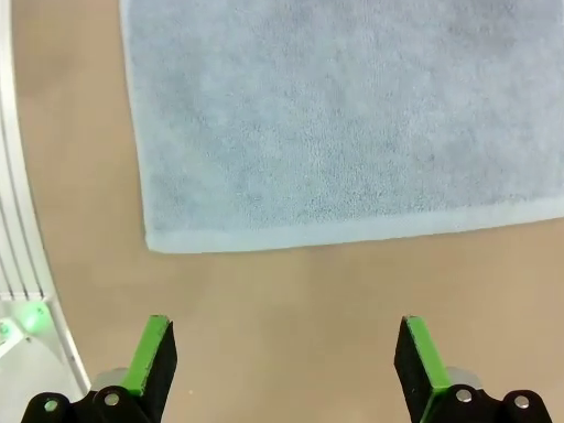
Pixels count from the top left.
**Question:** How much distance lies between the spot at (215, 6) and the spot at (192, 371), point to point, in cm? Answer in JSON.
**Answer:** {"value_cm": 28.8}

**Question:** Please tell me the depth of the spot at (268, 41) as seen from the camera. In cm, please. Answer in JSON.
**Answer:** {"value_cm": 24.5}

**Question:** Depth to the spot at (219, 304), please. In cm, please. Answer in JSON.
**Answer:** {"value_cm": 29.9}

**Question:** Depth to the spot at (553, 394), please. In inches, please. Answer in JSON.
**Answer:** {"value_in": 12.9}

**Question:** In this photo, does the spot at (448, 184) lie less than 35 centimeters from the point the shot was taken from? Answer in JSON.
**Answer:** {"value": true}

